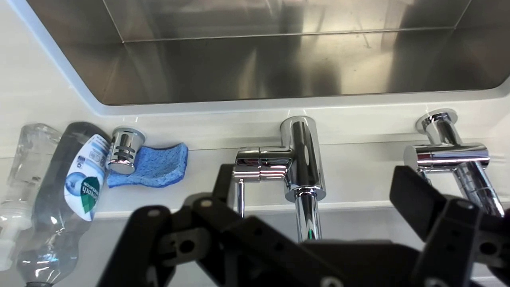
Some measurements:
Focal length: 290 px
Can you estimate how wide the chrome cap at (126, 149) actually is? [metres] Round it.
I'd say 0.03 metres.

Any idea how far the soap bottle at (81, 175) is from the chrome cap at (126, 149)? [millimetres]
Looks like 63 millimetres.

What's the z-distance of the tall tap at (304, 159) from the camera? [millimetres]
It's about 376 millimetres away.

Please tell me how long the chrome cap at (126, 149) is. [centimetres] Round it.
Around 7 centimetres, longest side.

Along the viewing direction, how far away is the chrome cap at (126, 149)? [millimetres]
Somewhere near 402 millimetres.

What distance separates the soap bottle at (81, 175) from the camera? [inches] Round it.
It's about 15 inches away.

